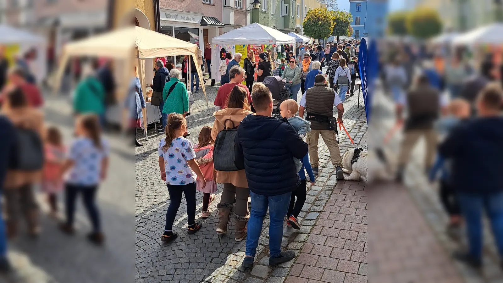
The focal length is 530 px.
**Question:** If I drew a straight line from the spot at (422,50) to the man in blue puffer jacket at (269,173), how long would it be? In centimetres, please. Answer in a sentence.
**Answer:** It comes to 285 centimeters.

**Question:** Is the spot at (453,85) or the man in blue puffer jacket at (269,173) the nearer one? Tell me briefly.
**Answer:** The spot at (453,85).

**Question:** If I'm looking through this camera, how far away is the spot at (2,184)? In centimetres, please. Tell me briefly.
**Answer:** Somewhere near 220 centimeters.

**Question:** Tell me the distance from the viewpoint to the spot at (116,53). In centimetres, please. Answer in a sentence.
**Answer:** I'd estimate 226 centimeters.

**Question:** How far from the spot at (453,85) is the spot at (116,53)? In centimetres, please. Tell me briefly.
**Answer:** 141 centimeters or so.

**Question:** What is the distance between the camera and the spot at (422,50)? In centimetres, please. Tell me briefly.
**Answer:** Around 220 centimeters.

